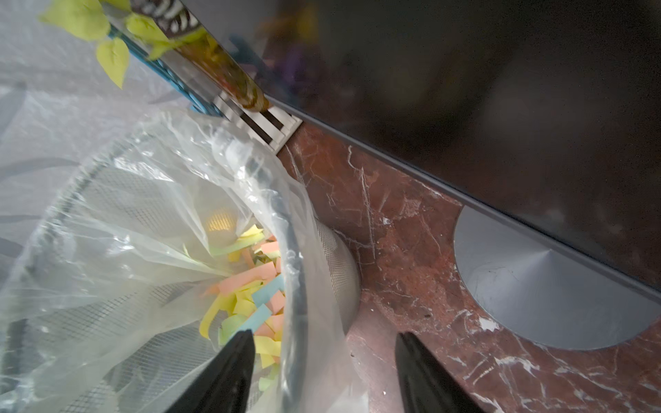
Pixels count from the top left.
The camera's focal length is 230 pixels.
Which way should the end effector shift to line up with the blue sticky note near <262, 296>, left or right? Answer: From what I can see, left.
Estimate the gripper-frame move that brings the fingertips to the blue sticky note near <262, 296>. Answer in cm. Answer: The TCP reaches the blue sticky note near <262, 296> after a tool-frame translation of 8.3 centimeters to the left, 15.1 centimeters down and 16.7 centimeters forward.
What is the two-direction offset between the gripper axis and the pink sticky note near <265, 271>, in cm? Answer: It's 8.1 centimeters to the left and 12.6 centimeters down.
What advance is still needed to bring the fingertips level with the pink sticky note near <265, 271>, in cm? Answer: 18.4 centimeters ahead.
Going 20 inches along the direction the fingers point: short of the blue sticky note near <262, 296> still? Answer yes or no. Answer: No
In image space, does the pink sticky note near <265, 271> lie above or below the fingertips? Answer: In the 2D image, the pink sticky note near <265, 271> is above the fingertips.
